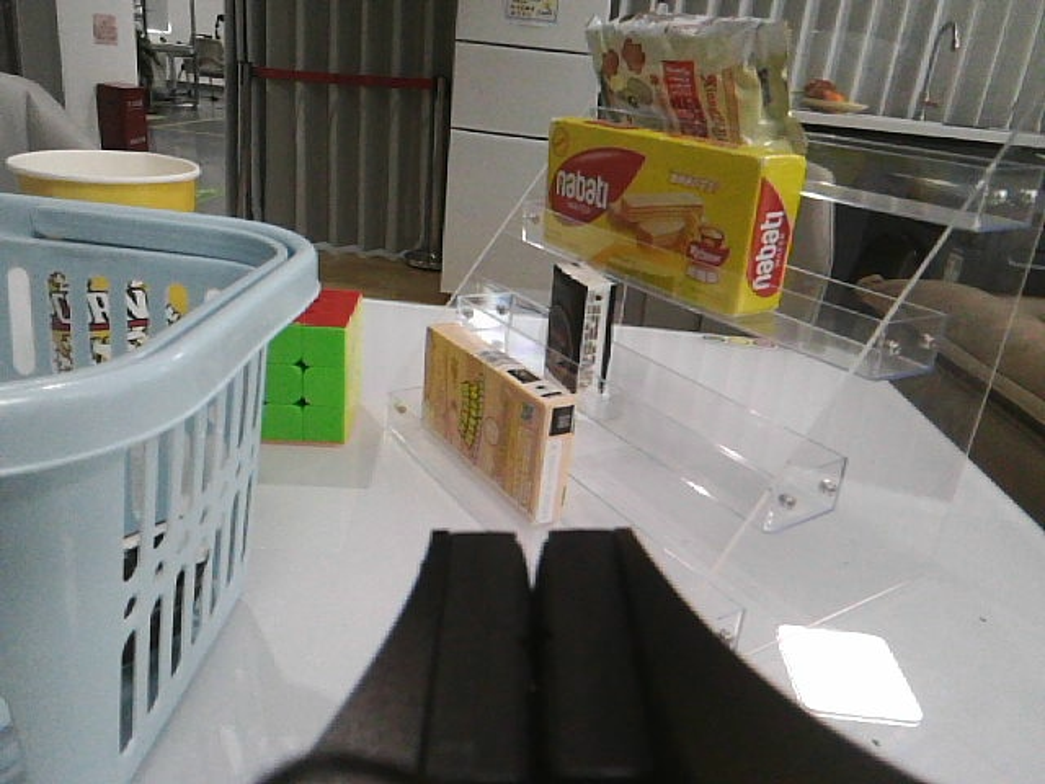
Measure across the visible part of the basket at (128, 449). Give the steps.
Physical size ≈ 22.8 cm
Edge pixels: (159, 211), (159, 730)
Apparent size = 730 − 211 = 519 px
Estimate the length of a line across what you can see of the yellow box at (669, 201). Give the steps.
Physical size ≈ 9.2 cm
Edge pixels: (655, 285), (680, 136)
Apparent size = √((680 − 655)² + (285 − 136)²) = 151 px
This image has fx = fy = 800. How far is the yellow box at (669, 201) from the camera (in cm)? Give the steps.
Depth = focal length × physical size / apparent size = 800 × 9.2 / 151 = 48.7 cm
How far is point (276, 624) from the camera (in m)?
0.40
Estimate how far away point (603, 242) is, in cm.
54.7
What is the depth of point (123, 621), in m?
0.26
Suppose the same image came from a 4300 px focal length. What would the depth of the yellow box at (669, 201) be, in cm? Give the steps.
Depth = focal length × physical size / apparent size = 4300 × 9.2 / 151 = 262.0 cm
